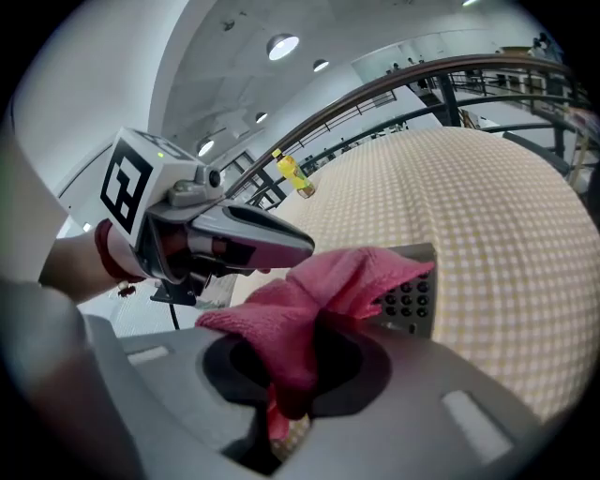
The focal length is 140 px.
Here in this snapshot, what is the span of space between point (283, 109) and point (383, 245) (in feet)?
22.618

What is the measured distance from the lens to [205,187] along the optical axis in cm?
11.1

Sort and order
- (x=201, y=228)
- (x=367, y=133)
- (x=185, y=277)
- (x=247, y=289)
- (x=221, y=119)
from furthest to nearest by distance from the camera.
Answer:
(x=221, y=119), (x=367, y=133), (x=247, y=289), (x=185, y=277), (x=201, y=228)

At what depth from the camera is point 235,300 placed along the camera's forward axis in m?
0.458

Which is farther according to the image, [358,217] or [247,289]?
[247,289]

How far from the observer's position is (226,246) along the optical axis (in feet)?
0.320

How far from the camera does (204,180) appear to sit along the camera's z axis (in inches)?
4.33

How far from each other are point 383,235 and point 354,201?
0.154 m

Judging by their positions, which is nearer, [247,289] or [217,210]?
[217,210]

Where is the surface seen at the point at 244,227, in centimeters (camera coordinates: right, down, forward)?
(-4.5, -0.9, 10.8)

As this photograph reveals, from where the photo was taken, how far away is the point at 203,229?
9.0 cm

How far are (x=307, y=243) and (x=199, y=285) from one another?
0.112 m

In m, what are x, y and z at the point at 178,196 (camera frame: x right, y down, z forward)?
(-0.097, -0.034, 0.089)

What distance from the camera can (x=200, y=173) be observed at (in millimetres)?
108

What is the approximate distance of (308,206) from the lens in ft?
1.699

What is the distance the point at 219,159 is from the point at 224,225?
20.070 feet

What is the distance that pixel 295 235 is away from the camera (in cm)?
13.0
